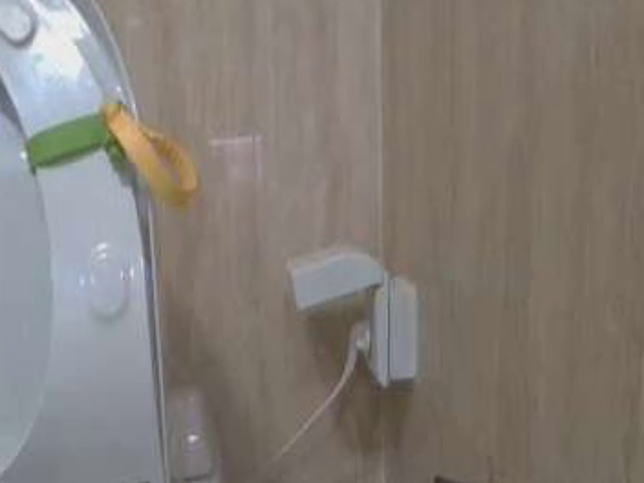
> Tell me the distance between the camera and the point at (628, 105). Answer in m. Format: JSON
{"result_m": 0.401}
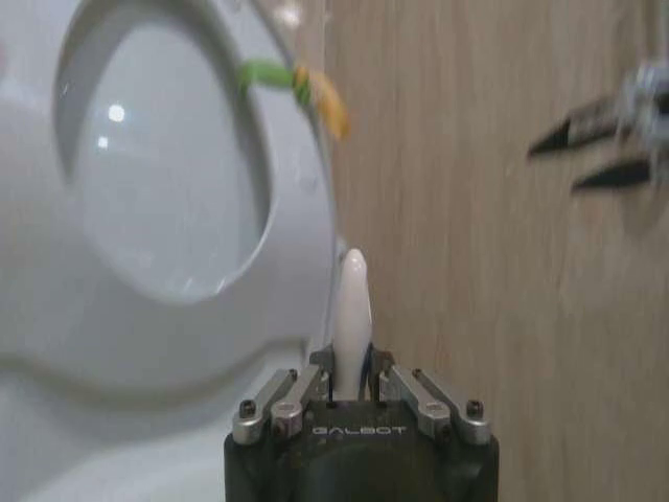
> Tell me the distance between the camera and the point at (548, 338). Answer in m. Format: JSON
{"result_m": 0.519}
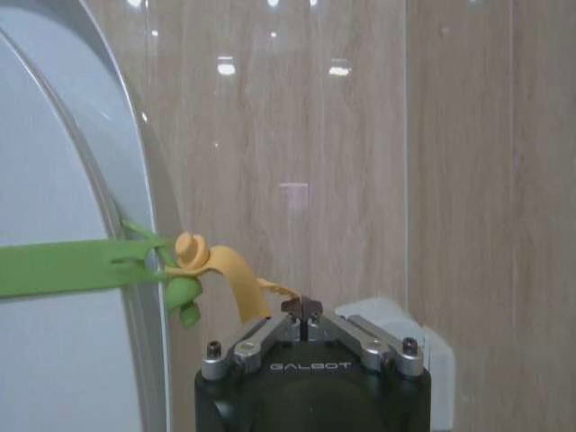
> Tell me the distance between the camera and the point at (488, 157). Answer in m. Format: JSON
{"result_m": 0.356}
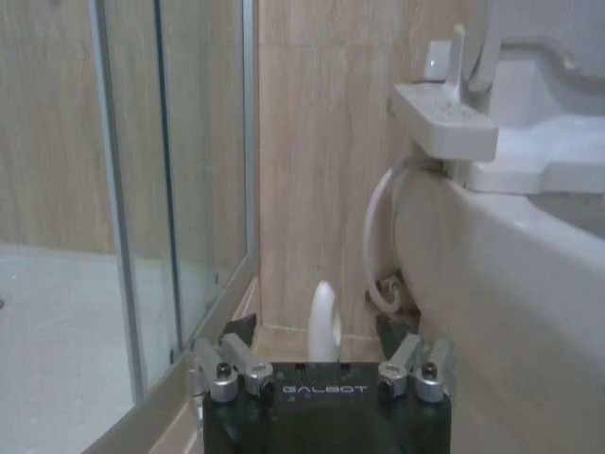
> Tell me the distance between the camera and the point at (353, 263). Answer in m. Format: JSON
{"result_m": 0.805}
